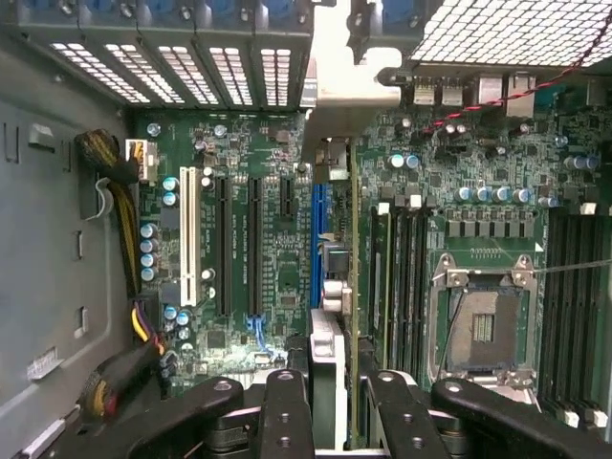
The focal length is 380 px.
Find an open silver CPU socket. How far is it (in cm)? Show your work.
Location: (483, 325)
Edges: (429, 318), (535, 321)
Size in the image = sqrt((535 - 429)^2 + (321 - 318)^2) = 106 px
Actual size ≈ 7.7 cm
Depth = focal length * actual size / size in the image = 380 * 7.7 / 106 = 27.6 cm
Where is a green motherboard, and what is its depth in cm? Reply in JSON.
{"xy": [239, 144], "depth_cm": 24.1}
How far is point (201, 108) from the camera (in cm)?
23.6
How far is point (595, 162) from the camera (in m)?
0.250
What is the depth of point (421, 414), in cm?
8.6
